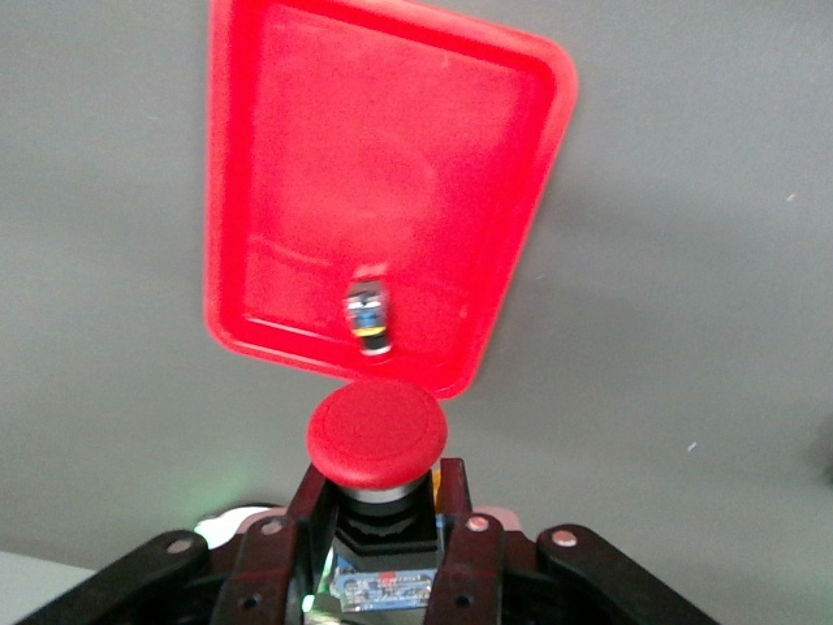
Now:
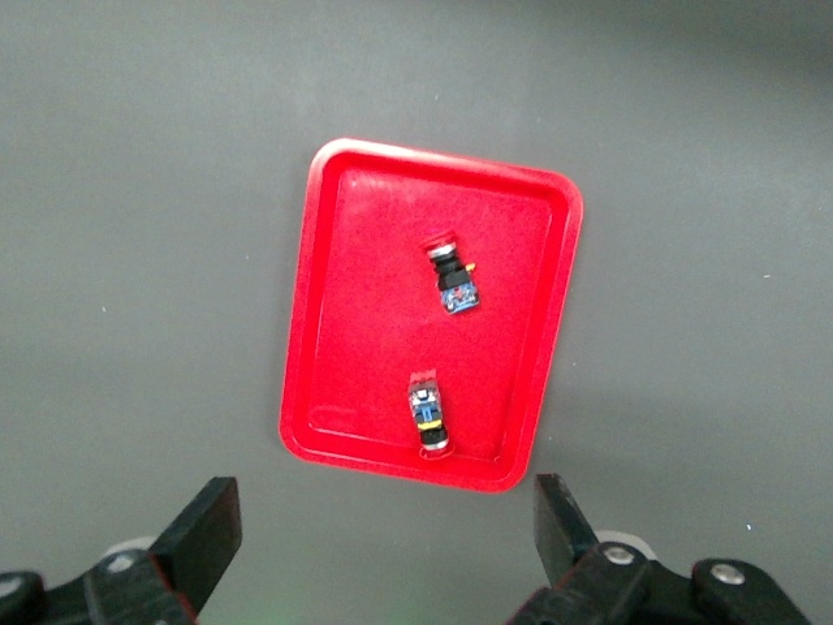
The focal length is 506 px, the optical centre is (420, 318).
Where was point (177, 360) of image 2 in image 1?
[87, 231]
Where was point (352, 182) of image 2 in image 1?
[279, 24]
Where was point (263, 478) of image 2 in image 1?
[197, 360]
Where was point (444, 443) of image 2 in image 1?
[386, 348]
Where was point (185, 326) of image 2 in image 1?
[89, 193]
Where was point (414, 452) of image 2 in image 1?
[354, 351]
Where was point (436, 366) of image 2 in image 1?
[382, 264]
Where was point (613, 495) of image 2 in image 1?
[560, 408]
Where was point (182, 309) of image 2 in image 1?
[82, 172]
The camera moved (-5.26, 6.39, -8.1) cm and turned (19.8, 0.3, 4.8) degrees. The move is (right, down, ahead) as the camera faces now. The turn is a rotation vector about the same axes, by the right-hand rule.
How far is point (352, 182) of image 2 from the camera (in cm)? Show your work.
Match in image 1: (279, 24)
Lens distortion: small
Without the rotation = (279, 24) rotated by (-19.8, -0.3, -4.8) degrees = (278, 236)
Shift in x = 278 - 352 = -74 px
Pixels from centre = 278 - 420 = -142 px
Depth = (focal length * move right - pixels from centre * move ahead) / shift = (506 * (-5.26) - (-142) * (-8.1)) / (-74) = (-2661.56 - 1150.2) / (-74) = -3811.76 / (-74) = 51.5 cm
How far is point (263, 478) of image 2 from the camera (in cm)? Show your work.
Match in image 1: (197, 360)
Lens distortion: small
Without the rotation = (197, 360) rotated by (-19.8, -0.3, -4.8) degrees = (183, 571)
Shift in y = 571 - 478 = 93 px
Pixels from centre = 571 - 318 = 253 px
Depth = (focal length * move down - pixels from centre * move ahead) / shift = (506 * 6.39 - 253 * (-8.1)) / 93 = (3233.34 - (-2049.3)) / 93 = 5282.64 / 93 = 56.8 cm
